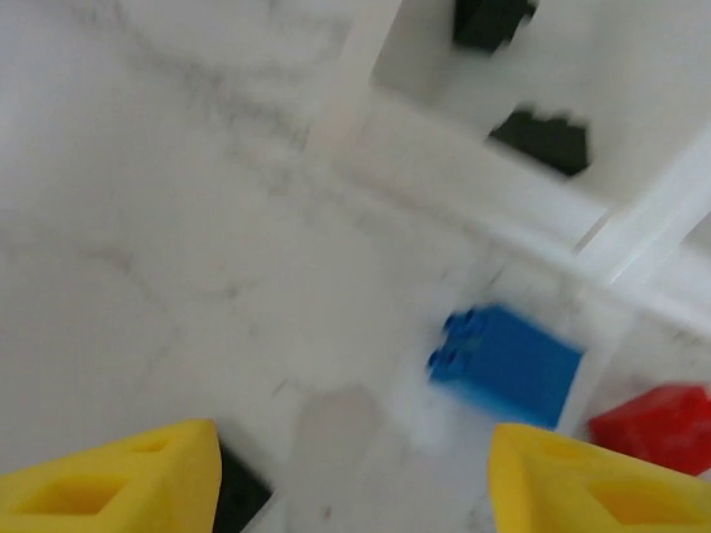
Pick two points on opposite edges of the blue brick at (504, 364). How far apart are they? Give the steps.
True span ≈ 5.0 cm
Edges: (444, 329), (566, 401)
Span in pixels = sqrt((566 - 444)^2 + (401 - 329)^2) = 142 px
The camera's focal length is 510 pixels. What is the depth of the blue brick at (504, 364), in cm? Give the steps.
Depth = focal length * true span / span in pixels = 510 * 5.0 / 142 = 18.0 cm
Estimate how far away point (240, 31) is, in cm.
20.4
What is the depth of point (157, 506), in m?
0.069
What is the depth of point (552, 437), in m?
0.084
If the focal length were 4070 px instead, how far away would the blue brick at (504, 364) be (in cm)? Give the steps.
Depth = focal length * true span / span in pixels = 4070 * 5.0 / 142 = 143.3 cm
